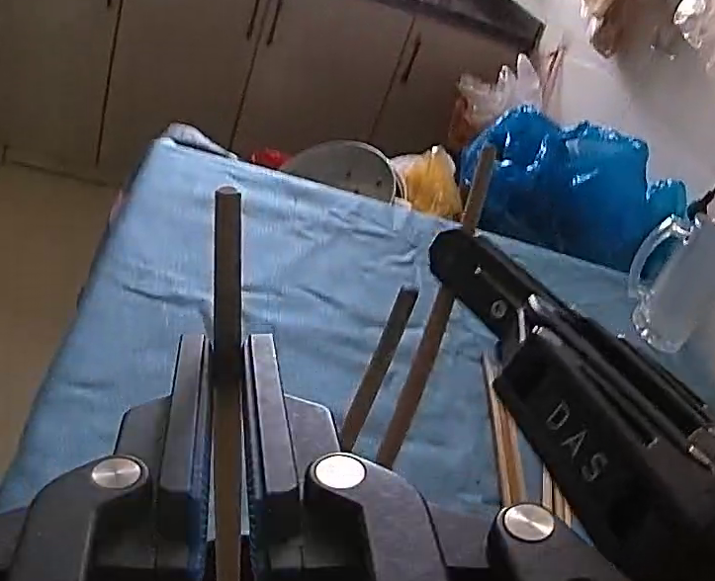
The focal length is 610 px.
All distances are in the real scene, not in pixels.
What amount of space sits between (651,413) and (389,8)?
1.472 metres

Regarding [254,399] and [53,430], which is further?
[53,430]

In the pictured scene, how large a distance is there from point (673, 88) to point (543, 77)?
50.2 cm

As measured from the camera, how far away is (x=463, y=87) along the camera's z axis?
137.8 cm

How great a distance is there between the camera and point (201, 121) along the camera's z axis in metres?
1.553

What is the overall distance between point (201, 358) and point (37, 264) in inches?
56.37

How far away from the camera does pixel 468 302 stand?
0.182 metres

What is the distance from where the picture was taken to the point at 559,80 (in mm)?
1354

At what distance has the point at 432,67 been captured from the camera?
150.9cm

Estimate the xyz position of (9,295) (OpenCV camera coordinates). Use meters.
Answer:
(-0.785, 0.033, 1.225)

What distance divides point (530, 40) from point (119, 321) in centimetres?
140.9

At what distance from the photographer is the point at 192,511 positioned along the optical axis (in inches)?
3.05

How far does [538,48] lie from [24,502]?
1536 millimetres

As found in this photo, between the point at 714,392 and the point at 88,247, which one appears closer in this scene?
the point at 714,392

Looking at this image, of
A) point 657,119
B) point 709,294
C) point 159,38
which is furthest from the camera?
point 159,38

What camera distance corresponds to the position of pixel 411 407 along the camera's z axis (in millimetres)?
189

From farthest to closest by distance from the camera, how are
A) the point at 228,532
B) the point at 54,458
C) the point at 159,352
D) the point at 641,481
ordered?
the point at 159,352 > the point at 54,458 > the point at 228,532 > the point at 641,481

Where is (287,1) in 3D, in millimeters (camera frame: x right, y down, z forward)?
(-154, -705, 1362)

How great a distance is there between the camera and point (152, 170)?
0.564 meters

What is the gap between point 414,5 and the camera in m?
1.402

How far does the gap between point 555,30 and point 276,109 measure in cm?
77.0

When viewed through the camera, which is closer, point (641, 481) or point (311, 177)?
point (641, 481)

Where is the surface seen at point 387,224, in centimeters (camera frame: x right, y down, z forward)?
(3.2, -7.0, 65.2)
